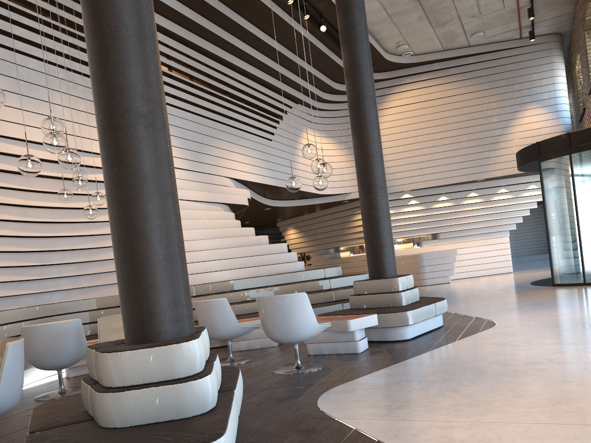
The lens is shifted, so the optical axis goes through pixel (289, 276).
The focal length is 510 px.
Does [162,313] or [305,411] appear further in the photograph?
[305,411]

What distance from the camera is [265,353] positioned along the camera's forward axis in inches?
243

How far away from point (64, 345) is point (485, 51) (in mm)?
12845

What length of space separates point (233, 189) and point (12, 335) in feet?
16.3

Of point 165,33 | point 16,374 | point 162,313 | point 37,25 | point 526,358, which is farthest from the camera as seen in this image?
point 165,33

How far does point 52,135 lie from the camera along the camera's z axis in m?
3.78

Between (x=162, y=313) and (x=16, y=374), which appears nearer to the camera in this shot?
(x=162, y=313)

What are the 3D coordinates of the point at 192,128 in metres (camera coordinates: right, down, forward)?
(-1.72, -2.62, 9.00)

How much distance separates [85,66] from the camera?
6946 millimetres

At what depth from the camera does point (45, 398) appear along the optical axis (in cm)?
506

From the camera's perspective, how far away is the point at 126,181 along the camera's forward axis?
2.59 m

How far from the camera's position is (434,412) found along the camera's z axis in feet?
10.3

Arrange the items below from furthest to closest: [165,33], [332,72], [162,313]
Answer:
[332,72]
[165,33]
[162,313]

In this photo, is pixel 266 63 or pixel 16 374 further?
pixel 266 63

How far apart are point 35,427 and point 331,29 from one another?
10744mm

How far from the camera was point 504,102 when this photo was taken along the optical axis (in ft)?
44.2

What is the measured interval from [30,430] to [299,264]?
651cm

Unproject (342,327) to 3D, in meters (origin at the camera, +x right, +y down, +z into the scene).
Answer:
(0.57, 0.55, 5.46)

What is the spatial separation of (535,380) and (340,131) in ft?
39.0

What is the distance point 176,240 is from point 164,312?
1.27ft

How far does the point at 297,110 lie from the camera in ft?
43.3

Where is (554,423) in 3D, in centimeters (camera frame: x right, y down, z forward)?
(141, 79, 272)

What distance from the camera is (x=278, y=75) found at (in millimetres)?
11734
